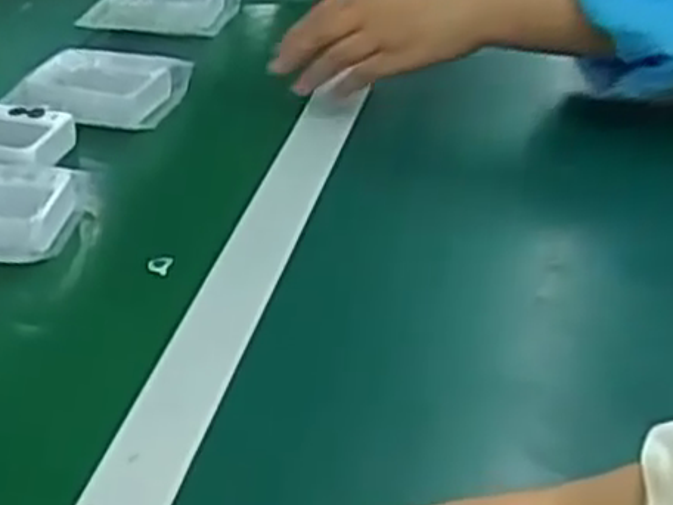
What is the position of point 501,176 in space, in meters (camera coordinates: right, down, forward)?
(0.109, -0.051, 0.727)

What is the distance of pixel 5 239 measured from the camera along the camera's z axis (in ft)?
1.985

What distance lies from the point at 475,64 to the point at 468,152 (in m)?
0.067

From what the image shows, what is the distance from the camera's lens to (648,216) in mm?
722

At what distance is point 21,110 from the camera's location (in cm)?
73.4

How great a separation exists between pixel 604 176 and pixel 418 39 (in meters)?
0.156

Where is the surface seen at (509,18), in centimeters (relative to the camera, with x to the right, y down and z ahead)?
(11.9, -16.4, 75.6)

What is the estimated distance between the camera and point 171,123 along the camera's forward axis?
2.600 feet

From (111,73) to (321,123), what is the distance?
16.5 cm

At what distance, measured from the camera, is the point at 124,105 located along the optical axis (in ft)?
2.485

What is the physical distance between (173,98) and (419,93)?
19.4cm

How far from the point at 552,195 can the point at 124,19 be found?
40.7 cm

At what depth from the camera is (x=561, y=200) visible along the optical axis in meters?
0.724

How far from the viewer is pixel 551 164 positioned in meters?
0.737

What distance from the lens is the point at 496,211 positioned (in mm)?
706

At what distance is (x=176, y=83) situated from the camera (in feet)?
2.668

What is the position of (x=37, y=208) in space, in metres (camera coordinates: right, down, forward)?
(-0.179, -0.026, 0.617)
